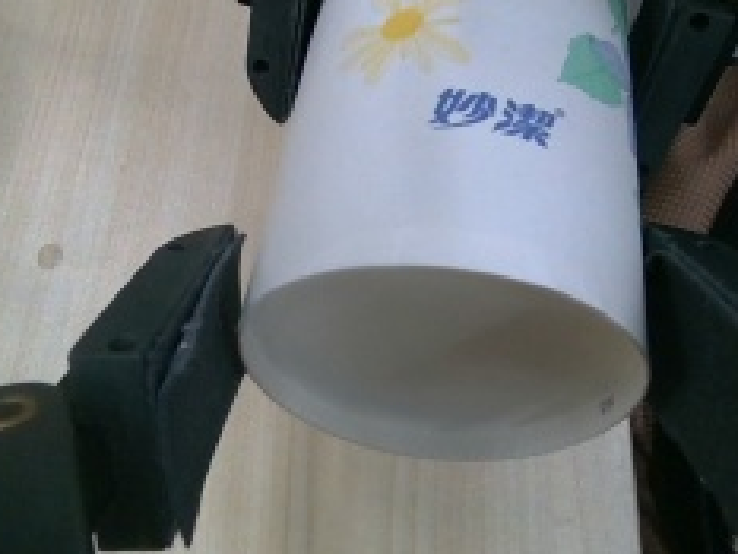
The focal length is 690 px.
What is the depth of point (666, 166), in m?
0.27
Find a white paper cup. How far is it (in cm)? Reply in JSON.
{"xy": [441, 321], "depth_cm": 8.4}
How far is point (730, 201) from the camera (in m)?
0.27
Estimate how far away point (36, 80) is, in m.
0.18
